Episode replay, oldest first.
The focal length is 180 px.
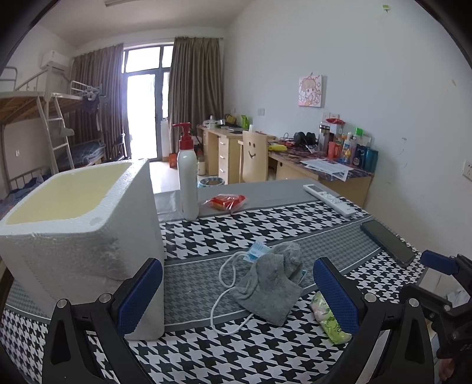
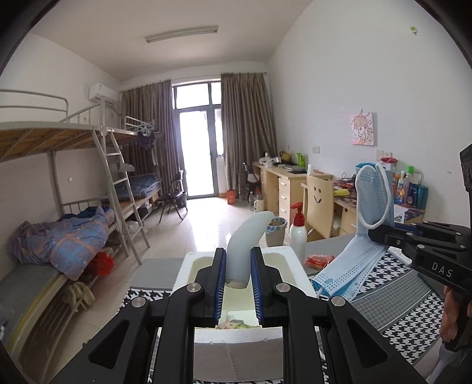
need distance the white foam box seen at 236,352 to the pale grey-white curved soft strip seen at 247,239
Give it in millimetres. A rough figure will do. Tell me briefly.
About 118 millimeters apart.
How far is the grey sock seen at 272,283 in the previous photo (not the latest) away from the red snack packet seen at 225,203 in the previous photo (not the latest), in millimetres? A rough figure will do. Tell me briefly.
Best guess: 245 millimeters.
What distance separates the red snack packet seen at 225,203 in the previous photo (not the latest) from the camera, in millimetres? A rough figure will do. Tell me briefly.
The depth is 400 millimeters.
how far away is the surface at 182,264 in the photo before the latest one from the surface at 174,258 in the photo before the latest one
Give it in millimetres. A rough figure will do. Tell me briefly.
Around 22 millimeters, point to point.
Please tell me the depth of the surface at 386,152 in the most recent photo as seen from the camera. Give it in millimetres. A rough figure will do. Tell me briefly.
It's 976 millimeters away.
